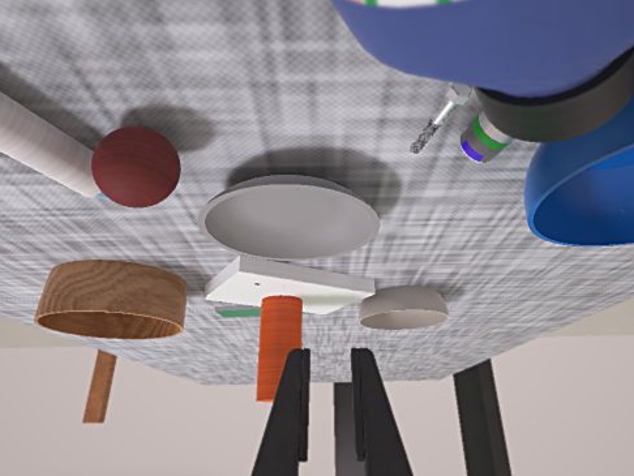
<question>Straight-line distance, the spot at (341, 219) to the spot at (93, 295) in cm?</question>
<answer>15.6</answer>
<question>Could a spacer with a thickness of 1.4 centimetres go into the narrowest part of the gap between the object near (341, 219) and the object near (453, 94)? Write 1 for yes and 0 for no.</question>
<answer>1</answer>
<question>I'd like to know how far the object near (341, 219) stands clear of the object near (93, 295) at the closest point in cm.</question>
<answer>8.8</answer>
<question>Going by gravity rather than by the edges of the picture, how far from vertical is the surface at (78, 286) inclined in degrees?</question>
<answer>2</answer>
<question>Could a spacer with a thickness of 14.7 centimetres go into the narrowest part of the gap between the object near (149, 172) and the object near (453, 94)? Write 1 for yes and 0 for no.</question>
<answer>0</answer>
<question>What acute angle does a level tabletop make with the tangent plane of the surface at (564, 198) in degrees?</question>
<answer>61</answer>
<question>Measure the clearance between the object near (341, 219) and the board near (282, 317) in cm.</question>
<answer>3.9</answer>
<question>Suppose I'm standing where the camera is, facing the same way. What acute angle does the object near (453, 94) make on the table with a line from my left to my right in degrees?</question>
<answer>76</answer>
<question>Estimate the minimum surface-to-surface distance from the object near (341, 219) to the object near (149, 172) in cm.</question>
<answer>1.5</answer>
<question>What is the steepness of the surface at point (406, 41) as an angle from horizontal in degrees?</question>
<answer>38</answer>
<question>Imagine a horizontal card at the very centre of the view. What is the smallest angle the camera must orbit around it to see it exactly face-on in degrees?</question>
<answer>67</answer>
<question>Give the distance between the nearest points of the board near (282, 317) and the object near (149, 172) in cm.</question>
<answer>10.5</answer>
